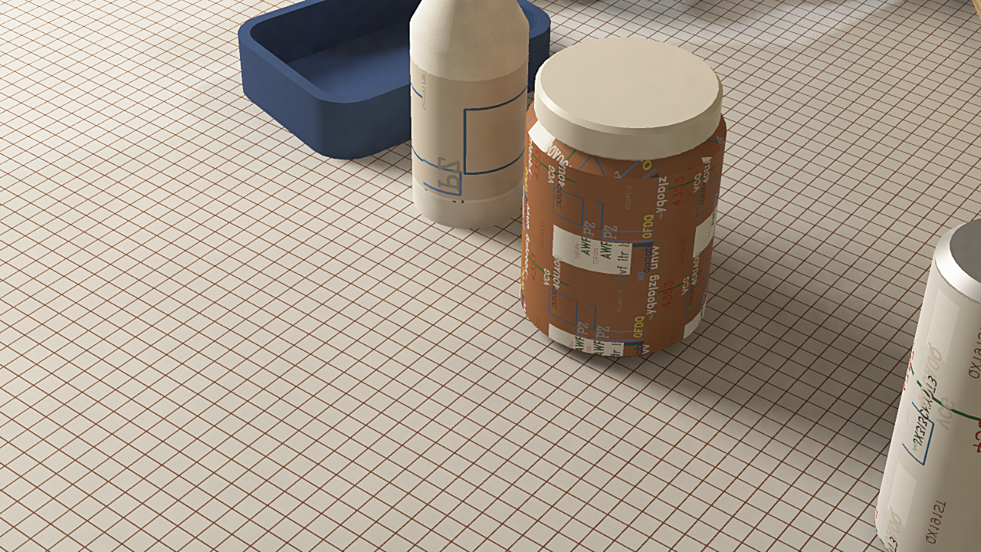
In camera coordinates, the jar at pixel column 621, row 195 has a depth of 24.8 in.
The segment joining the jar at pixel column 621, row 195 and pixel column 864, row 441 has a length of 5.6 in.
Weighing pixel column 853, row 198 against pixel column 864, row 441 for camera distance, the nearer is pixel column 864, row 441.
